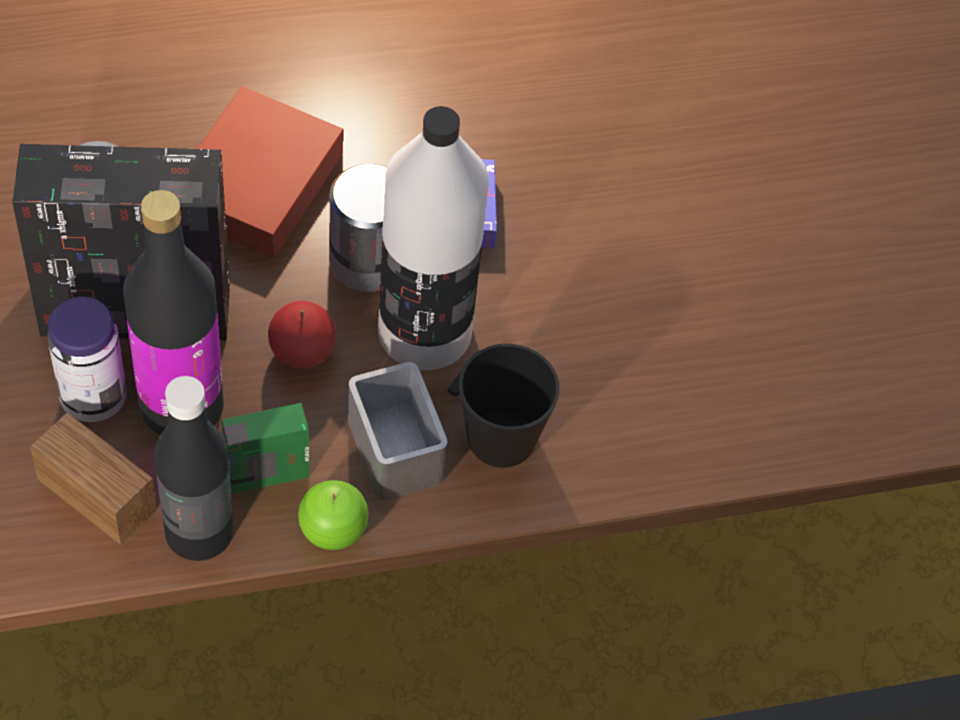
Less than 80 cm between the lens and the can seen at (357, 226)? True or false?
false
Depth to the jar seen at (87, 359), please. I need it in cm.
roughly 178 cm
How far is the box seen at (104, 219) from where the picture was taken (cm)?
roughly 176 cm
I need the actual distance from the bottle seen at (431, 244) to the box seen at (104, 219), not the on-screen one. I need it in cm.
roughly 28 cm
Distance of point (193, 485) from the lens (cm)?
roughly 168 cm
